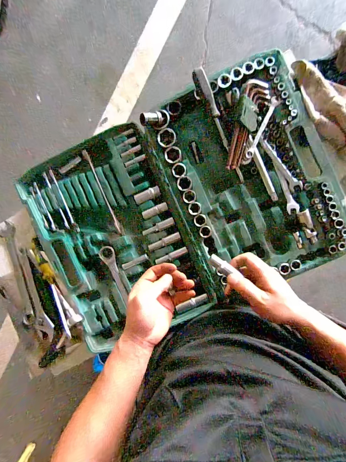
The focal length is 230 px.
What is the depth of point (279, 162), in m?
0.478
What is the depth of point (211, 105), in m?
0.470
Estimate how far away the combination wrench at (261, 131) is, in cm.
47.6
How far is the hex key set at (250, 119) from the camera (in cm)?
47.0
